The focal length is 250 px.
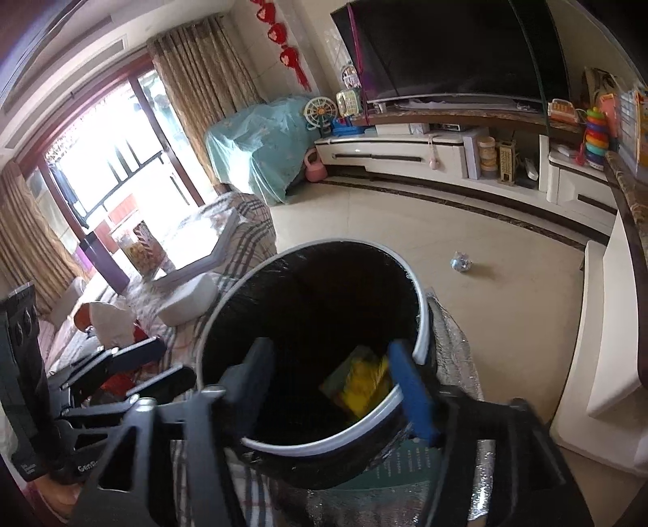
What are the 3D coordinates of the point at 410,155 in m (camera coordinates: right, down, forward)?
(0.428, -0.647, 1.157)

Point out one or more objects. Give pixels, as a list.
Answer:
- window [101,170]

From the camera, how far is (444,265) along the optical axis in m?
0.842

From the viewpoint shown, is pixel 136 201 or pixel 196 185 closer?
pixel 196 185

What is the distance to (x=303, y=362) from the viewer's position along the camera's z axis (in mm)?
283

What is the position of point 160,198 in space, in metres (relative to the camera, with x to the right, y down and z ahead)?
(-2.641, -1.251, 3.110)

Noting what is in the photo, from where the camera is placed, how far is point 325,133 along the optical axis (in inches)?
64.93

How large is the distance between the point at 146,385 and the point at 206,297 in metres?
0.157

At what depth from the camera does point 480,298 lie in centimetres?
68.4

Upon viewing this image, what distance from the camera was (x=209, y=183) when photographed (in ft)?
7.564

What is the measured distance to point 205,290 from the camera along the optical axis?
259 mm

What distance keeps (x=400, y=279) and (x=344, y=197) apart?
142.6 centimetres

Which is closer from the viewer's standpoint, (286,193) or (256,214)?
(256,214)

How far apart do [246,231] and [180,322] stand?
0.746ft

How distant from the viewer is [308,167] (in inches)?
70.19

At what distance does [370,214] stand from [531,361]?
1.028 meters

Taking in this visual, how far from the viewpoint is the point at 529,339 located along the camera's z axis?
515 millimetres
